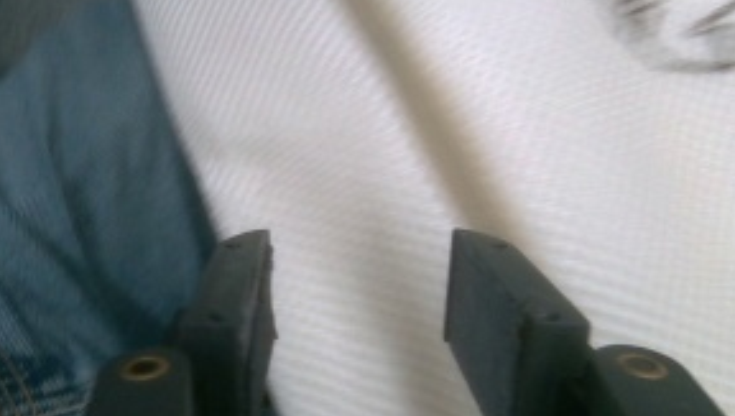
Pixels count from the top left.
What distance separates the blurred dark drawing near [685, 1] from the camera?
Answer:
Seen from the camera, the blurred dark drawing near [685, 1] lies at a depth of 19.3 cm.
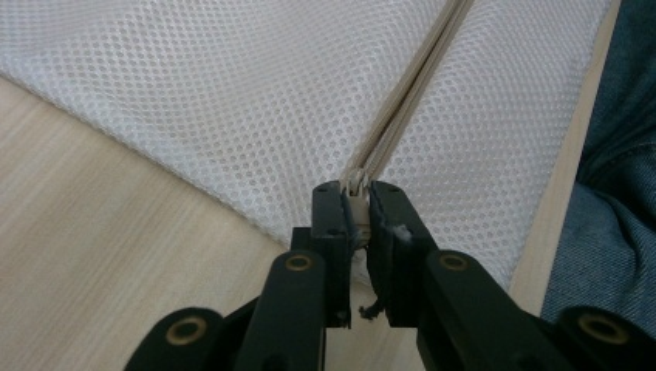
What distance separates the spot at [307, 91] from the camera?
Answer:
Seen from the camera, the spot at [307, 91] lies at a depth of 14.2 cm.
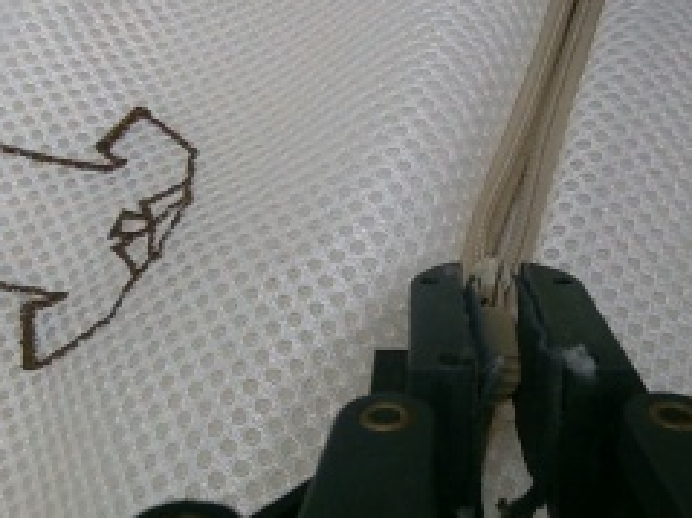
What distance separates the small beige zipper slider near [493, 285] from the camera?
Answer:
Seen from the camera, the small beige zipper slider near [493, 285] lies at a depth of 11.2 cm.
